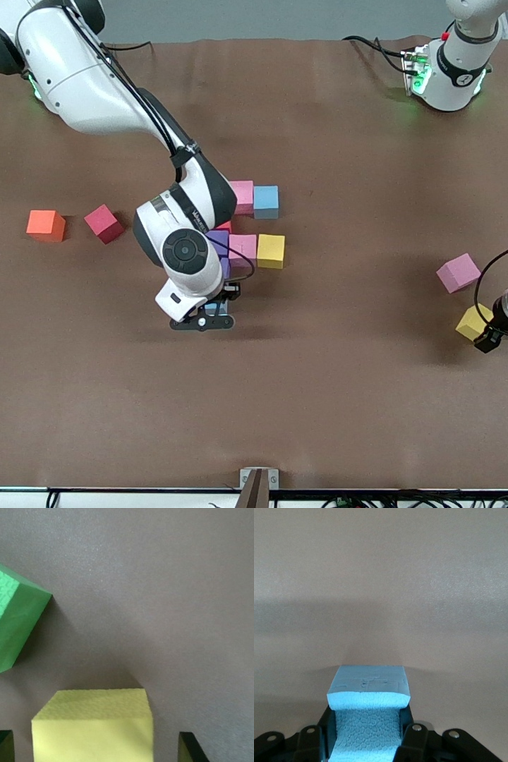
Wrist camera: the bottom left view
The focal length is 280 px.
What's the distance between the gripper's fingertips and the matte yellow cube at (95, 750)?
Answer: 0.028m.
